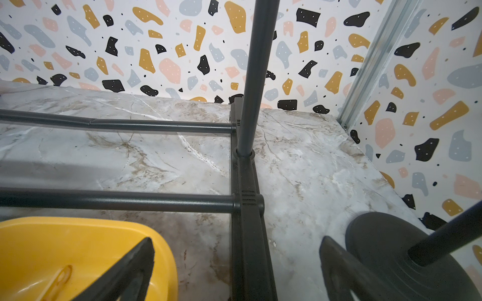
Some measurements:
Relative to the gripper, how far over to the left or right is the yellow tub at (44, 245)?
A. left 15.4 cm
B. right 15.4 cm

A.

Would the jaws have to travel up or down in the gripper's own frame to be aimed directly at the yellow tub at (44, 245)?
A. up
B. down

B.

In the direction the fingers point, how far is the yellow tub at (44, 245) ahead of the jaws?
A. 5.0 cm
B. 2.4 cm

B.

